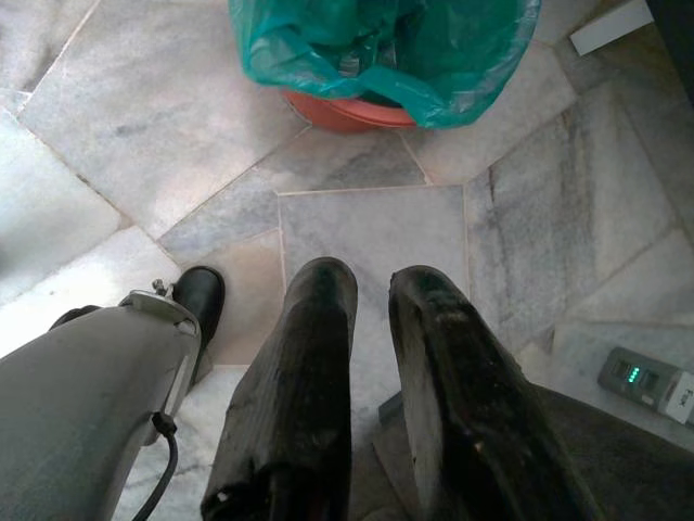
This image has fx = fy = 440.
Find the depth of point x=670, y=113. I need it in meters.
It's 0.734 m away.
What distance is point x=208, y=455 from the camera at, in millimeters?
645 mm.
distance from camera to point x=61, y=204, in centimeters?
58.0 cm.
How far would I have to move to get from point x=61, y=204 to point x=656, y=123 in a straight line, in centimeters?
Around 94.5 cm.
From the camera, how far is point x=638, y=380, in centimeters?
69.6 cm or so.
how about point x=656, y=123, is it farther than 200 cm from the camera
no
